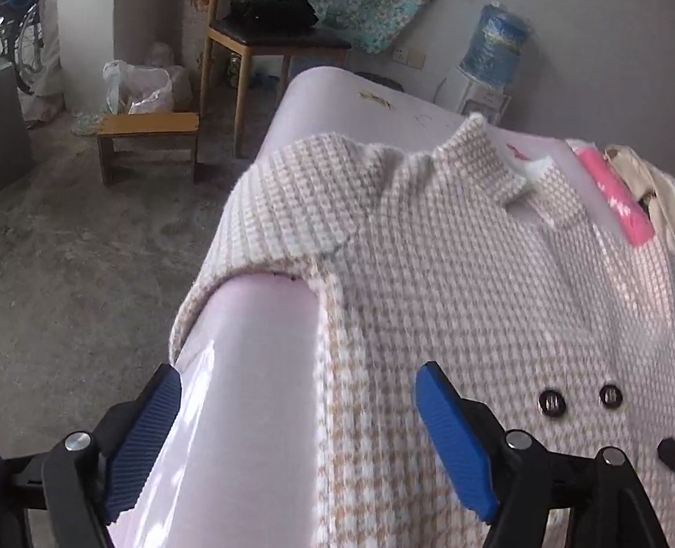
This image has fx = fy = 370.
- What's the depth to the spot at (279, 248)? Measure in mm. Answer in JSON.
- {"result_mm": 270}
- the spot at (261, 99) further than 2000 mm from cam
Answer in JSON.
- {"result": false}
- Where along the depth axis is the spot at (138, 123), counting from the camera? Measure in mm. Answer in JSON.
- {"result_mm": 856}
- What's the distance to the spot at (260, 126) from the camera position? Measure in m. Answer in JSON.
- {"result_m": 1.313}
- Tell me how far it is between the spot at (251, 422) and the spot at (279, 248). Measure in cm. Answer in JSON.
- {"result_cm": 12.9}
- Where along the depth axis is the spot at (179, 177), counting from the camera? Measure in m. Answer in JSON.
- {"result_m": 1.011}
